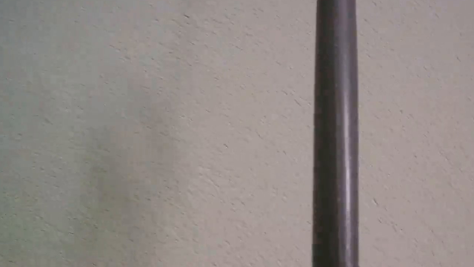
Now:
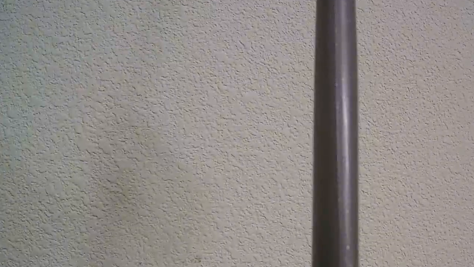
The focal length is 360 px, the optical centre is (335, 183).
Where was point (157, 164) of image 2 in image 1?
out of view
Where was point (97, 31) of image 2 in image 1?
[239, 169]
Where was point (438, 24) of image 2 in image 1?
out of view
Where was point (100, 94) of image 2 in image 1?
[232, 235]
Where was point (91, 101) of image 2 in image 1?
[221, 240]
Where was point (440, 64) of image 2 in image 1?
out of view
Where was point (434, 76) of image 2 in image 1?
out of view
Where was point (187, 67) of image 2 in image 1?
hidden
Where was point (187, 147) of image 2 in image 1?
out of view
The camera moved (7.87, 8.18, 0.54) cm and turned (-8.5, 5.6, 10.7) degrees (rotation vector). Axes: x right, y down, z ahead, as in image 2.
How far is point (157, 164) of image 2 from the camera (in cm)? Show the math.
Match in image 1: out of view, so can't triangulate
Depth by eye ≈ 26.9 cm
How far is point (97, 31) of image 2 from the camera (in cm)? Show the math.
Match in image 1: (239, 169)
Lens distortion: too large to triangulate
Depth by eye ≈ 25.1 cm
